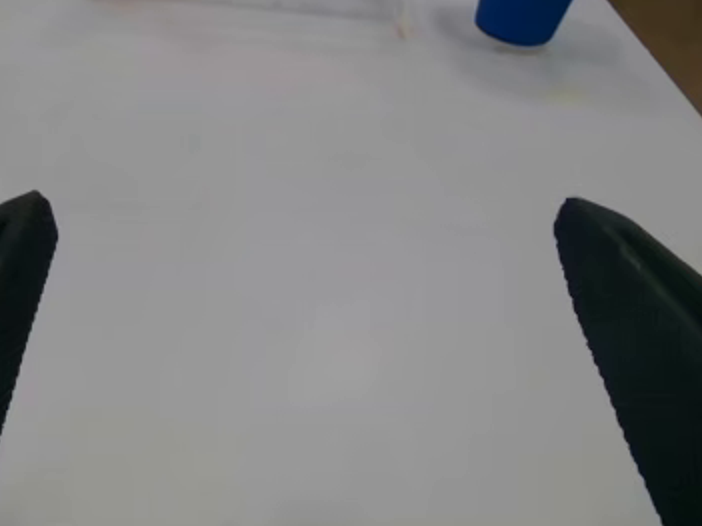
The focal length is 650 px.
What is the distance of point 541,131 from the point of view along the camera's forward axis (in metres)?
0.43

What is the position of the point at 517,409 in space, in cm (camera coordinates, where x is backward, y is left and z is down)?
(-28.0, -6.7, 6.0)

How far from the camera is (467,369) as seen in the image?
289 millimetres

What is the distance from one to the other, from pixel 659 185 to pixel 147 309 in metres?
0.31

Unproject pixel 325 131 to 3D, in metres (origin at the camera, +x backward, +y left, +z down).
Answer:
(-0.393, 0.017, -0.080)

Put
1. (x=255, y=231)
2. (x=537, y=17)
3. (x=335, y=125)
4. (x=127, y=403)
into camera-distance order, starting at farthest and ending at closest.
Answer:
(x=537, y=17) → (x=335, y=125) → (x=255, y=231) → (x=127, y=403)

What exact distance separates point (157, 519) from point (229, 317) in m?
0.09

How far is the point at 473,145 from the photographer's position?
40.9 centimetres

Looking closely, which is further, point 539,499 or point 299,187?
point 299,187

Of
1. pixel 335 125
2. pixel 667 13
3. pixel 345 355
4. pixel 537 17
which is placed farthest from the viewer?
pixel 667 13

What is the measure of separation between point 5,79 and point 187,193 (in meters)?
0.16

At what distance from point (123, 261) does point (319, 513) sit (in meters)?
0.14

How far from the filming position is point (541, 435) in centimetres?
27.3

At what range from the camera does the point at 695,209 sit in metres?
0.40

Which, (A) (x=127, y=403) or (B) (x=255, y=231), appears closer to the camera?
(A) (x=127, y=403)

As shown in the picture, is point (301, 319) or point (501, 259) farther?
point (501, 259)

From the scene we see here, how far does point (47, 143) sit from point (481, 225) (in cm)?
24.2

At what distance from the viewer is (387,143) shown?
0.40m

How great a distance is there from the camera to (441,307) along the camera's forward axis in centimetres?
31.1

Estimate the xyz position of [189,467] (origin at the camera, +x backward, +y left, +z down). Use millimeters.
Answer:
(-233, 59, 74)

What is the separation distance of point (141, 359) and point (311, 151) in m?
0.17

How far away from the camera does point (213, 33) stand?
457 millimetres

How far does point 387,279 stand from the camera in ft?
1.04
